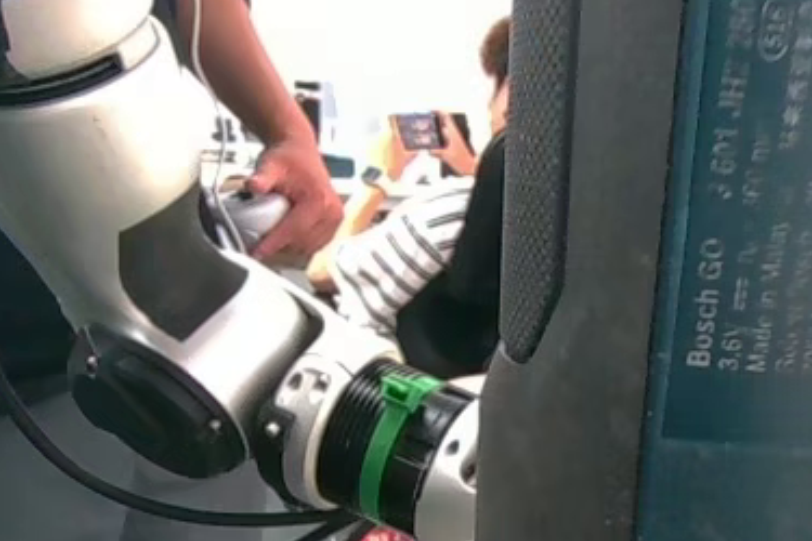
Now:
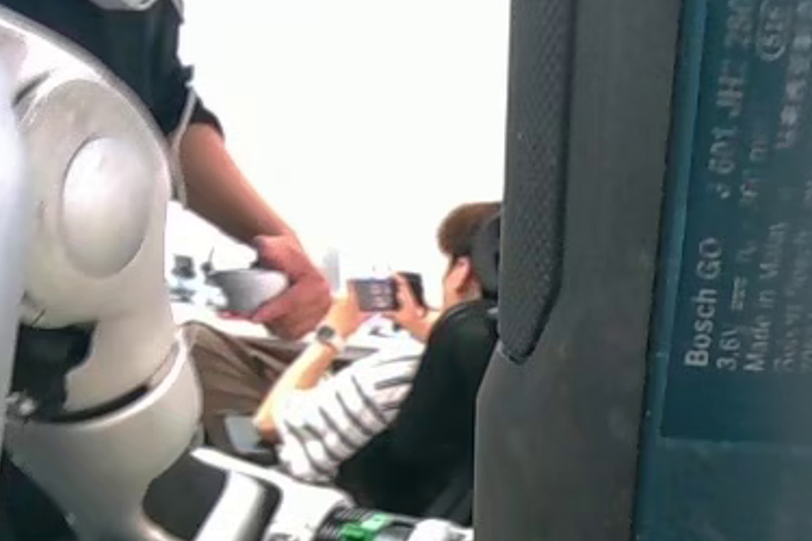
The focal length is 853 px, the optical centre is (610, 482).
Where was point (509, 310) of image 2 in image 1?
on the gripper
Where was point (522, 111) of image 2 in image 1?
on the gripper
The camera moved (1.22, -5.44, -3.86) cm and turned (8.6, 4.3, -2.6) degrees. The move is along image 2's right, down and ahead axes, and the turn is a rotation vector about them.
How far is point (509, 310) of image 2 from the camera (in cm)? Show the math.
In image 1: it moves with the camera, so can't triangulate
Estimated depth ≈ 6.7 cm
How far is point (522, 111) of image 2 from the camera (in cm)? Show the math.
In image 1: it moves with the camera, so can't triangulate
Estimated depth ≈ 6.3 cm
